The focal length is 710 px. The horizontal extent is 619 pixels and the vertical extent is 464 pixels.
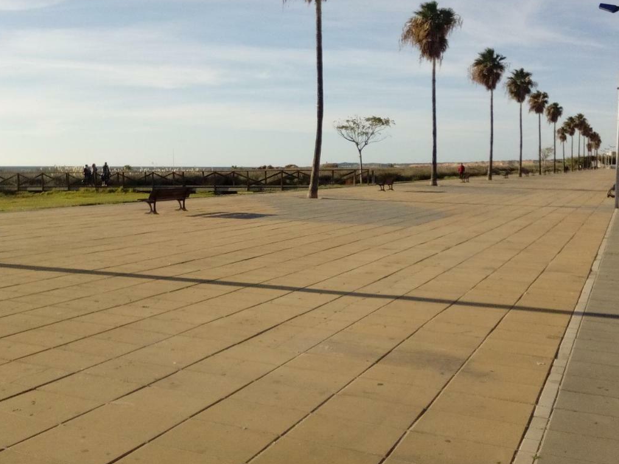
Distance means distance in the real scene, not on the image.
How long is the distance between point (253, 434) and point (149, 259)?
23.5ft

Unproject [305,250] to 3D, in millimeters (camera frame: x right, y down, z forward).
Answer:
(-73, 314, 12253)

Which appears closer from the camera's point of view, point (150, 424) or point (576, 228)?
point (150, 424)

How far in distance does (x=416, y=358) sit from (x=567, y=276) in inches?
196

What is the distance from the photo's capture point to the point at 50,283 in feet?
28.8

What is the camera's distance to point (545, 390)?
16.2 ft

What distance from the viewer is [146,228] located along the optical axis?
50.9ft

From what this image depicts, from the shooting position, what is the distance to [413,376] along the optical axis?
206 inches

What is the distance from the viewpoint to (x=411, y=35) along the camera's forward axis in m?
42.2

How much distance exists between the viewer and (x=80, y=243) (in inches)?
502

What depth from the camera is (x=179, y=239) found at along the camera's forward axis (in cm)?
1346

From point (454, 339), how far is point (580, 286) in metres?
3.54

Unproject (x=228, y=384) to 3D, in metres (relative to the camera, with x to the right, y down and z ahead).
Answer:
(-0.57, 1.07, 5.00)

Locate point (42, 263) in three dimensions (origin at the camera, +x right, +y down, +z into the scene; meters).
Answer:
(-3.86, 0.46, 10.35)

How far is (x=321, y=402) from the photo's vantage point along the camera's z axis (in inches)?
184

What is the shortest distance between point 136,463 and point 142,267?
6.60 m

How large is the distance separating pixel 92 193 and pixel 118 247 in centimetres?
2126

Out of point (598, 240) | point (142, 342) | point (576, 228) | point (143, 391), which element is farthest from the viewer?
point (576, 228)

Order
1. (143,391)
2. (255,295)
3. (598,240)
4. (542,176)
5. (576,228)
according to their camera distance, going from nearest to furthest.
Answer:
(143,391)
(255,295)
(598,240)
(576,228)
(542,176)

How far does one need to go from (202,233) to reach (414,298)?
740cm

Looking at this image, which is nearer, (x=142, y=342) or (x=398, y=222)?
(x=142, y=342)

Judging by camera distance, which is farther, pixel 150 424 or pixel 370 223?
pixel 370 223

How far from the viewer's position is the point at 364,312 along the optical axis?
7.37m
